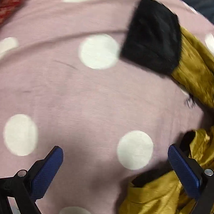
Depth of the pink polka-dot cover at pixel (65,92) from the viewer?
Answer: 21.1 cm.
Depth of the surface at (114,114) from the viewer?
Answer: 22.1 cm.
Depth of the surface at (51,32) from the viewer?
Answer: 21.2 cm.
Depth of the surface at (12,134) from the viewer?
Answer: 19.5 cm.
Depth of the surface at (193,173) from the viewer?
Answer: 6.5 cm.
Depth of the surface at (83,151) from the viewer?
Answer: 21.2 cm.
